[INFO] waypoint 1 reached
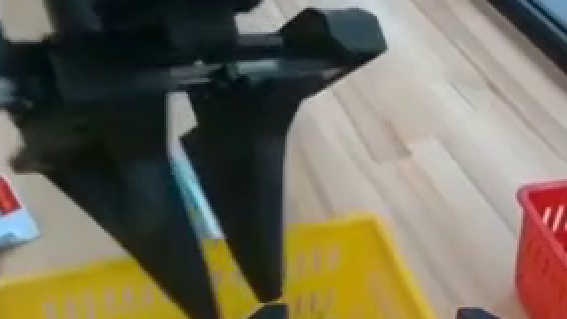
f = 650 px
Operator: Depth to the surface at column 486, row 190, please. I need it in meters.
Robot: 0.370 m
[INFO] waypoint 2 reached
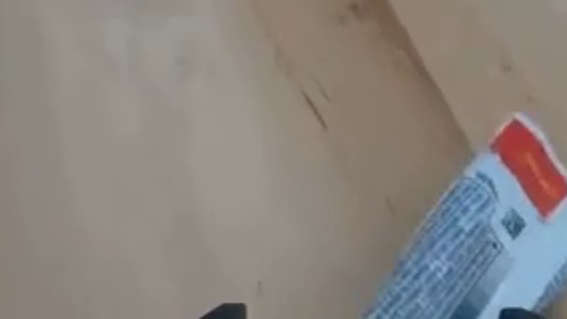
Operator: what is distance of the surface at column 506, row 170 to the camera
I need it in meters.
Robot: 0.133 m
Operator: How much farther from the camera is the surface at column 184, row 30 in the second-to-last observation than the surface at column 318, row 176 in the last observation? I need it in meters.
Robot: 0.048 m
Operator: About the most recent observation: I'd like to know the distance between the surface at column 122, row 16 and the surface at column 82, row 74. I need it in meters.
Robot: 0.022 m
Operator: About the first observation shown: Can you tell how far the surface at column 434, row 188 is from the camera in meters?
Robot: 0.367 m
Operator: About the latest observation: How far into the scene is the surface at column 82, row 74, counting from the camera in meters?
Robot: 0.186 m
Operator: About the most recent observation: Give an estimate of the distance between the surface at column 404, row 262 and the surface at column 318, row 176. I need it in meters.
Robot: 0.041 m
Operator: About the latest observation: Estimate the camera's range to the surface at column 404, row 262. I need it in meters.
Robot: 0.122 m
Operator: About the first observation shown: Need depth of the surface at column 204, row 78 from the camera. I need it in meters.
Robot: 0.215 m
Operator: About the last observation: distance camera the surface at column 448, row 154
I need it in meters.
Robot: 0.156 m
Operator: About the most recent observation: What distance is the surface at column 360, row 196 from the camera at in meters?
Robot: 0.153 m
